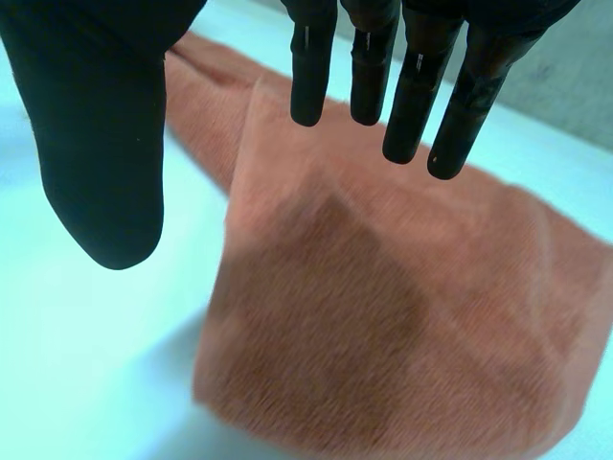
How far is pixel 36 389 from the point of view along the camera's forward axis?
234mm

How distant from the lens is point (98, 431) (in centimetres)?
22.5

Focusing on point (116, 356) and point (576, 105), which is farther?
point (576, 105)

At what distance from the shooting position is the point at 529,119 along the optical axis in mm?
659

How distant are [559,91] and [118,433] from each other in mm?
768

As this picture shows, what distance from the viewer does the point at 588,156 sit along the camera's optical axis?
59.1cm

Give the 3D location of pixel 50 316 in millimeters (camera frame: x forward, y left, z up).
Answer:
(263, 178, -63)

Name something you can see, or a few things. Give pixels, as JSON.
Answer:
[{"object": "towel", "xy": [382, 315]}]

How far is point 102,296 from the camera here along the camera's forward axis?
0.279 m

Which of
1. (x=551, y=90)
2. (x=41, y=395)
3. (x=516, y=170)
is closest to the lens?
(x=41, y=395)

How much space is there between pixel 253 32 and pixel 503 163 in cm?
47.6

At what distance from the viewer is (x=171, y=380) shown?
0.251 metres

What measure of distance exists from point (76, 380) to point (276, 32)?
2.194 ft

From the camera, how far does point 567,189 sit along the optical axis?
50.3 cm

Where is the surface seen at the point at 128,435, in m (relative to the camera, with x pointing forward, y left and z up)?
(0.227, 0.106, -0.127)

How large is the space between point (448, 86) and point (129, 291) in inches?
25.70

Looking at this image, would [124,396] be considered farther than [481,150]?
No

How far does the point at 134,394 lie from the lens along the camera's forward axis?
0.242m
